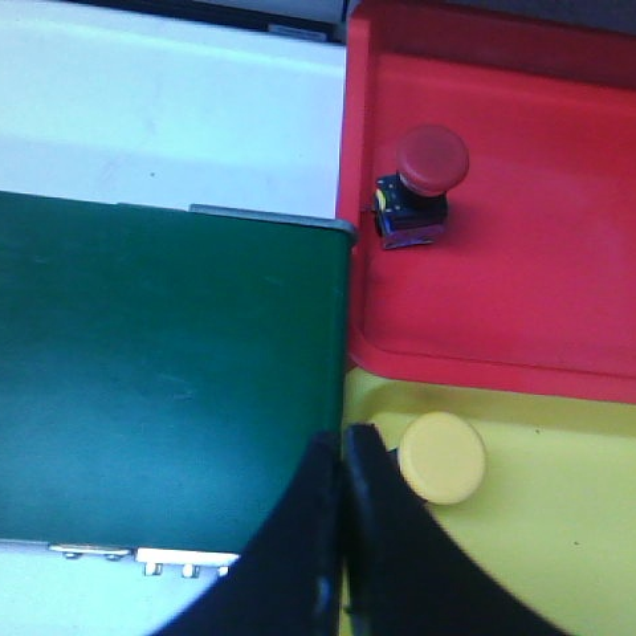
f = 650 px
- 3in wide hole, the red button at column 432, row 158 pass or not
- Yes
- Please tell me whether the yellow tray at column 618, row 516 or the red tray at column 595, row 270 is farther from the camera. Answer in a sentence.
- I think the red tray.
